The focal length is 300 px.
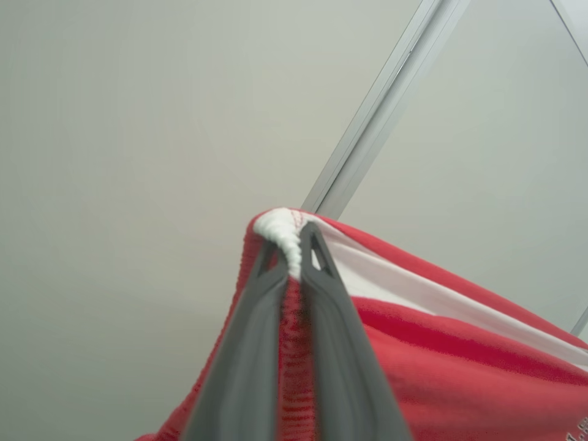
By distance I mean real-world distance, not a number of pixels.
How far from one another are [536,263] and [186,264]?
2.344ft

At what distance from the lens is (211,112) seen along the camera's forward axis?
1.212 ft

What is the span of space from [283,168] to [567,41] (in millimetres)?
571

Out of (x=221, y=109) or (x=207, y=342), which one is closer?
(x=221, y=109)

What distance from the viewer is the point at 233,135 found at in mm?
386

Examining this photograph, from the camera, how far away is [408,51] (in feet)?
1.401

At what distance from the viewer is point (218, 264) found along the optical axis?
0.427 meters

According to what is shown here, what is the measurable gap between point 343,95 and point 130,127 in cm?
28.1

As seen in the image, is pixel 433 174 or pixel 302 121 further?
pixel 433 174

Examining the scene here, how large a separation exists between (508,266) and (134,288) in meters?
0.685

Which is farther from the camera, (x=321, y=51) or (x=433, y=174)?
(x=433, y=174)

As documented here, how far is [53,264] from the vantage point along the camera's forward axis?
0.363 meters

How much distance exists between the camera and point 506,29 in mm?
459

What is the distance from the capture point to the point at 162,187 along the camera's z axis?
375 millimetres

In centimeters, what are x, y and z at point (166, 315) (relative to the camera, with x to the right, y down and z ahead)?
(-17.7, 13.2, 42.6)

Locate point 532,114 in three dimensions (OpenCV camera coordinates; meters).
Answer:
(0.433, -0.193, 0.523)

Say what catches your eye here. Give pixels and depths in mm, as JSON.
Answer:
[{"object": "pale wall panel", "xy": [92, 154], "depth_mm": 342}, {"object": "metal strip", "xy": [380, 104], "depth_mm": 442}]

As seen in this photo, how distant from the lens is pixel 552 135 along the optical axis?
55.2 cm
